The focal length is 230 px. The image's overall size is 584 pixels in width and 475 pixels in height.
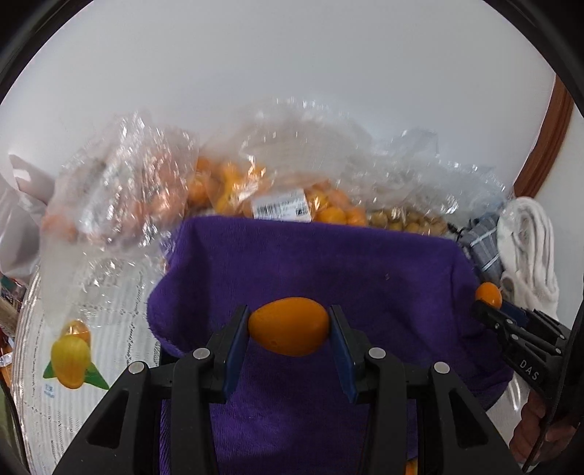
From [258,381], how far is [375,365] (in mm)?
103

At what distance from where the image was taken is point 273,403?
0.430 ft

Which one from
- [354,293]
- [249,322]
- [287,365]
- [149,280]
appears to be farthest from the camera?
[354,293]

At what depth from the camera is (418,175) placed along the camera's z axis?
0.243 meters

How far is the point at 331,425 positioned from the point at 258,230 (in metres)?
0.168

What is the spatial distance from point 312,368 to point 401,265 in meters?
0.156

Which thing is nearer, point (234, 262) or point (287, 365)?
point (287, 365)

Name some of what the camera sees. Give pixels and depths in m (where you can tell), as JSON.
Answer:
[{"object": "purple towel", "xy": [329, 263], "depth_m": 0.216}, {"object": "oval orange kumquat", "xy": [288, 331], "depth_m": 0.100}, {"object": "tablecloth", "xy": [73, 365]}]

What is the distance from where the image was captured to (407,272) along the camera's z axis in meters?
0.233

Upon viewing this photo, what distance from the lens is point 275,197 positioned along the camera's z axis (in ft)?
0.743

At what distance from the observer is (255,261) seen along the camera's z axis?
196 mm

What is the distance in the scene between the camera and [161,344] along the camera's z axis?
0.111 m

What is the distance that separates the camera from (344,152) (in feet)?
0.764

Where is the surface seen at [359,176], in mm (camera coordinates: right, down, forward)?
(84, -92, 246)

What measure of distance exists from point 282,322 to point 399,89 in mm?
319

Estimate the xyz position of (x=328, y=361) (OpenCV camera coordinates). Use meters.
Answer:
(0.031, 0.083, 0.158)

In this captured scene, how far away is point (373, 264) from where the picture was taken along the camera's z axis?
0.745ft

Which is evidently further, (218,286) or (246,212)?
(246,212)
